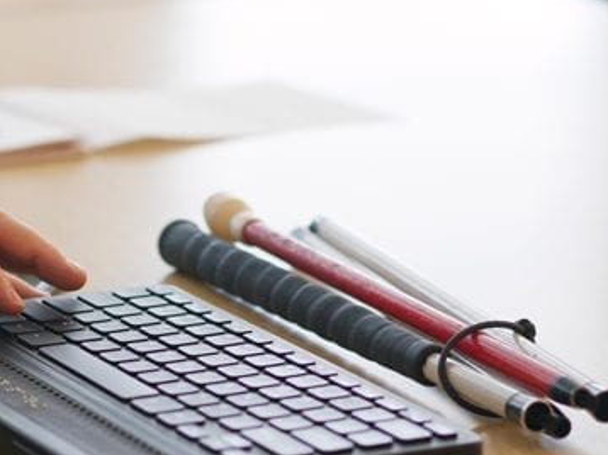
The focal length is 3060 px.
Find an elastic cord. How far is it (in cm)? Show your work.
Pixel: (459, 338)
Endpoints: (444, 389), (522, 318)
Size in pixels = √((522 − 444)² + (389 − 318)²) = 105 px
Actual size ≈ 5.6 cm
Distance from the camera = focal length × actual size / size in pixels = 3060 × 5.6 / 105 = 163.2 cm
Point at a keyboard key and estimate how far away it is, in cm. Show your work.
Pixel: (97, 370)
Endpoints: (39, 348), (155, 393)
Size in pixels = √((155 − 39)² + (393 − 348)²) = 124 px
Actual size ≈ 6.3 cm
Distance from the camera = focal length × actual size / size in pixels = 3060 × 6.3 / 124 = 155.5 cm
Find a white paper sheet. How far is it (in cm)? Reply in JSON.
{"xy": [177, 112], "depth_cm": 224.9}
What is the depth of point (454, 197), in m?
2.006
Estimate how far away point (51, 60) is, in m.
2.502
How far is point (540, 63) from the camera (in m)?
2.466
